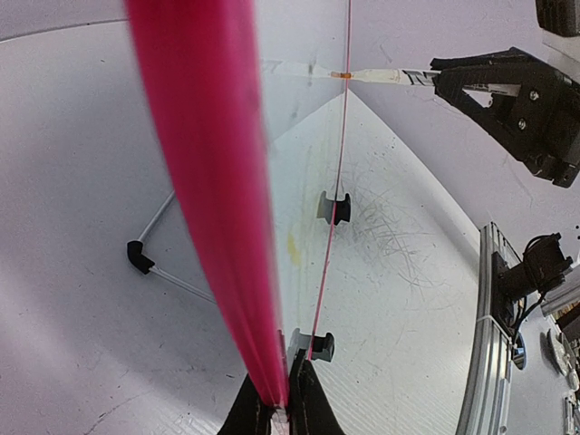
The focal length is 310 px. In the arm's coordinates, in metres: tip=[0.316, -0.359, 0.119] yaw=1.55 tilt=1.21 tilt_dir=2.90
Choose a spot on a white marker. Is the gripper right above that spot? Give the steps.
White marker: at (390, 76)
Going straight down, the gripper lands at: (191, 393)
Gap right in the picture: about 0.040 m
Gap up in the picture: about 0.150 m
Picture right, in the arm's axes = (cos(yaw), sin(yaw)) = (cos(1.55), sin(1.55)) = (0.021, 1.000)
Picture up, in the arm's axes = (-sin(yaw), cos(yaw)) = (-1.000, 0.021)
Move = gap right * picture right + gap up * picture up = 0.040 * (0.021, 1.000) + 0.150 * (-1.000, 0.021) = (-0.149, 0.043) m
New position = tip + move = (0.316, -0.359) + (-0.149, 0.043) = (0.167, -0.316) m
Length of the move = sqrt((-0.149)^2 + 0.043^2) = 0.155 m
Lined up (within 0.02 m)? 0.155 >= 0.02, so no
